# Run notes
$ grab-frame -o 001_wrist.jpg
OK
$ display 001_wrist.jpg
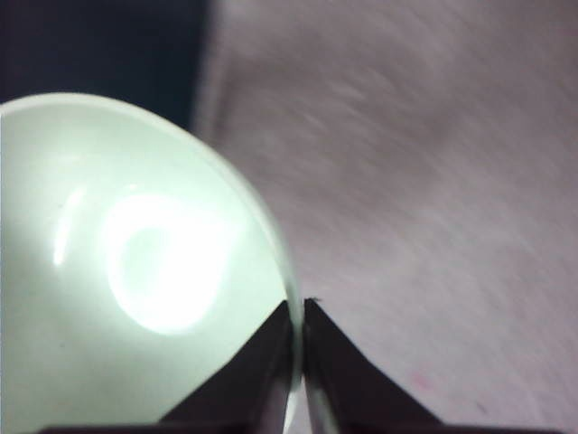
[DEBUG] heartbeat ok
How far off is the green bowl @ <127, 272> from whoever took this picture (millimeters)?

167 mm or so.

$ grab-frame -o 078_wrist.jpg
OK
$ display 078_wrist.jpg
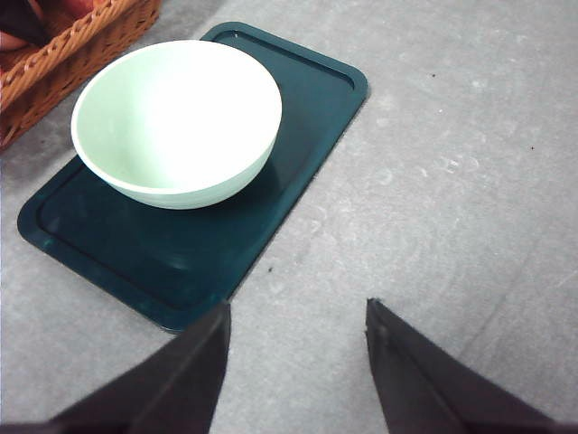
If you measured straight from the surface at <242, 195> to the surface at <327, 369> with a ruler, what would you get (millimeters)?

Close to 137 mm.

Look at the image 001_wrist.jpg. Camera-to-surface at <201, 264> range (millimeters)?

Approximately 162 mm.

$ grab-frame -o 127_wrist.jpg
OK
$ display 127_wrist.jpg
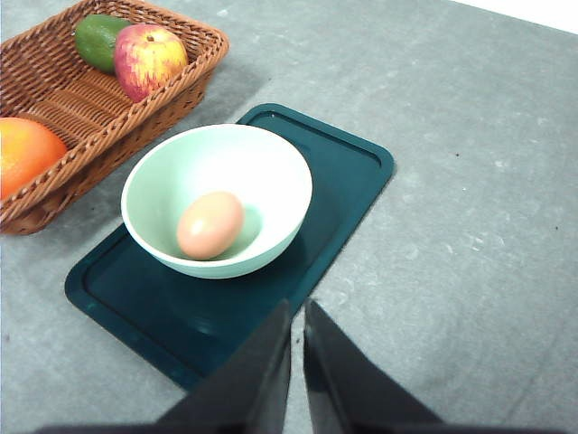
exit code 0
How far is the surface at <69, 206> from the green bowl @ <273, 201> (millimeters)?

~181 mm

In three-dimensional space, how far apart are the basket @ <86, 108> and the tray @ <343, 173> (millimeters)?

Around 277 mm, point to point.

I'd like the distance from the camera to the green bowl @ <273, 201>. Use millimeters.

About 333 mm from the camera.

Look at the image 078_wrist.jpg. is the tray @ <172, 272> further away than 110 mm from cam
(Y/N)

Y.

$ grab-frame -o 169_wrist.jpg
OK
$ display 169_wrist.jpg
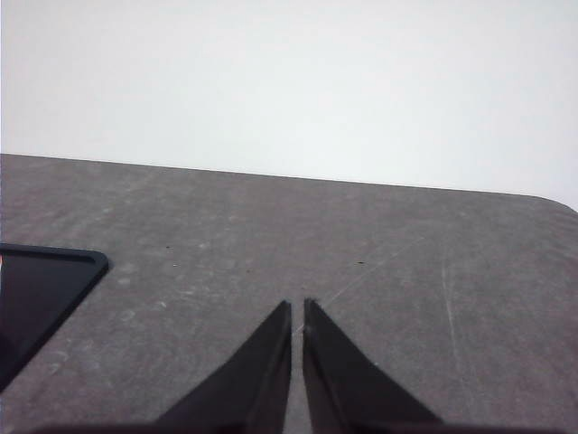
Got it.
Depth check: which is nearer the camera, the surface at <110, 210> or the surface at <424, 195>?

Should be the surface at <110, 210>.

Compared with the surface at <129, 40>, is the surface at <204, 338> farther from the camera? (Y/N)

N.

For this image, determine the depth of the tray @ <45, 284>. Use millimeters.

I'd say 386 mm.

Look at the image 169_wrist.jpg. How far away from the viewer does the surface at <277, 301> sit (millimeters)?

Maybe 395 mm.

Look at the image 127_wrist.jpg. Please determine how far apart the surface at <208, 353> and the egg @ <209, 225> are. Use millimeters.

It's about 88 mm.

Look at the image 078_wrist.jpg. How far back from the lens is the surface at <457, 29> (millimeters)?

Somewhere near 409 mm.

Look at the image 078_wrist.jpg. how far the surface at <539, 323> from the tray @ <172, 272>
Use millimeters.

242 mm or so.

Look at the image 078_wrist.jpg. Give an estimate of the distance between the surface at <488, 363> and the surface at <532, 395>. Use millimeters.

The distance is about 29 mm.

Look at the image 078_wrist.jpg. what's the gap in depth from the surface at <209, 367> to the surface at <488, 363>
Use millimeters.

The gap is 153 mm.

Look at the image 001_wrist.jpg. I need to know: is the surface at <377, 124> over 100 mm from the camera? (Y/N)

Y.

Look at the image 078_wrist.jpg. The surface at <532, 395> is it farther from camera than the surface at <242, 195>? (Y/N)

N.

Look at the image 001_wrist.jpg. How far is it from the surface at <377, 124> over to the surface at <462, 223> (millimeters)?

~74 mm

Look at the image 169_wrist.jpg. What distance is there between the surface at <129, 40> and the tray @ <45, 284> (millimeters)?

I'd say 439 mm.

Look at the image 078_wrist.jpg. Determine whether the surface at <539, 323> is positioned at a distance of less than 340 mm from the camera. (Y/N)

Y.

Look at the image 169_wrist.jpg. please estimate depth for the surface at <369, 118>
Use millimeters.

It's about 692 mm away.

